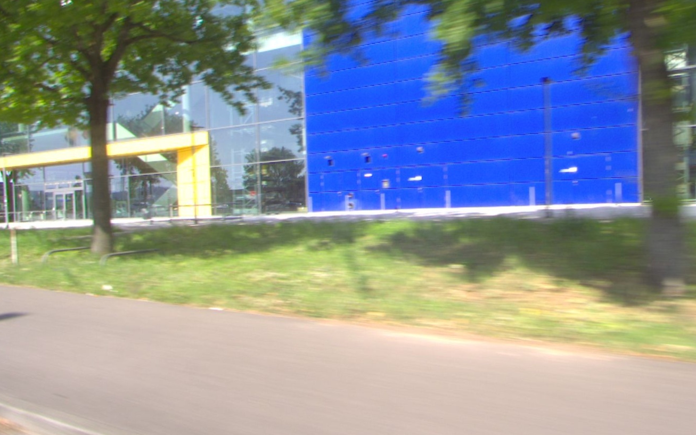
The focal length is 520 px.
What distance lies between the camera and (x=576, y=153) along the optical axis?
21.7 metres

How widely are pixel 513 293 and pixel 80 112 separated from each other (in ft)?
34.3

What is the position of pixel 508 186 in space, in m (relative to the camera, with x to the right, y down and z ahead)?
(7.34, -1.39, 23.33)

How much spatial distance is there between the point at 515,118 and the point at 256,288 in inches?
719

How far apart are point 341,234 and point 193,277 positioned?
473 cm

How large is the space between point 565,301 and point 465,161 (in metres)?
18.3

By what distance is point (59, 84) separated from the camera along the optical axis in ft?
45.4

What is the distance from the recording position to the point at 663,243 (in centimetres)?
628

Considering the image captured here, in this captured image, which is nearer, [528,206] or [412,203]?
[528,206]

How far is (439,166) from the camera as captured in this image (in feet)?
82.4

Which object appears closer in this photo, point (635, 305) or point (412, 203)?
point (635, 305)

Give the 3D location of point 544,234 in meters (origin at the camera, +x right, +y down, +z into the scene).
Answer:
(4.11, 0.35, 10.60)

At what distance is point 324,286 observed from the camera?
8191mm

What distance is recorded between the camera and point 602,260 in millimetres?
8475

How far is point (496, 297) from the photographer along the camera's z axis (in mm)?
6981

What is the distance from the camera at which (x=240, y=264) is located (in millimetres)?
10323

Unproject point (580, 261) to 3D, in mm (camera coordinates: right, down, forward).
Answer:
(3998, 736, 8689)

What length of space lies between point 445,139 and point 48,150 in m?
32.8

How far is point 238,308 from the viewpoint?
23.2ft

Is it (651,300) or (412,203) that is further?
(412,203)

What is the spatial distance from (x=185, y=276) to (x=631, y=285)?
7124mm

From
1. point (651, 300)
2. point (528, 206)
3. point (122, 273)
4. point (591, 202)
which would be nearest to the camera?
point (651, 300)

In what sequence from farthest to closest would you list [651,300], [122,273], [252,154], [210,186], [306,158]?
1. [210,186]
2. [252,154]
3. [306,158]
4. [122,273]
5. [651,300]
